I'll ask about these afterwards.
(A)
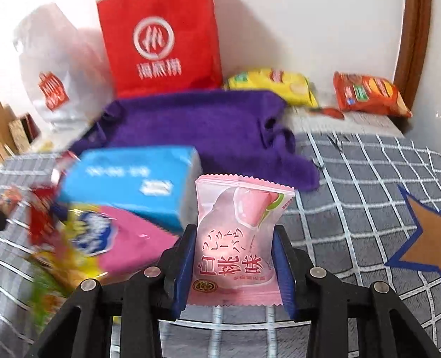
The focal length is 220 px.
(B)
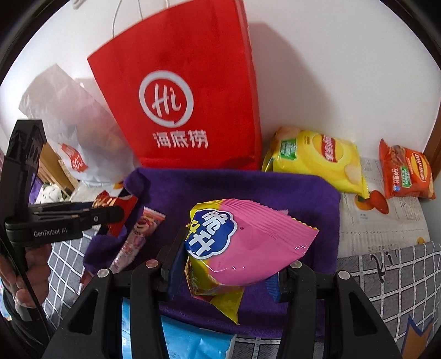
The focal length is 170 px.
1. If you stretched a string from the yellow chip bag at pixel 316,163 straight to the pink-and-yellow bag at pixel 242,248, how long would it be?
About 21 centimeters apart.
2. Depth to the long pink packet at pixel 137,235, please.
Estimated at 21 centimeters.
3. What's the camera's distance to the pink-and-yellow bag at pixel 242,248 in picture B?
The depth is 8 centimeters.
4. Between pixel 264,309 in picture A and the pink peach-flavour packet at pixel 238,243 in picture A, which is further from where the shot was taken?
Pixel 264,309 in picture A is the more distant one.
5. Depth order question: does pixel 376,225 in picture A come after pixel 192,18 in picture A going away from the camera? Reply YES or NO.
NO.
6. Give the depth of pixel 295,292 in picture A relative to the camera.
I'd say 7 centimeters.
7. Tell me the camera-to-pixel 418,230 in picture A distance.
The camera is 17 centimeters from pixel 418,230 in picture A.
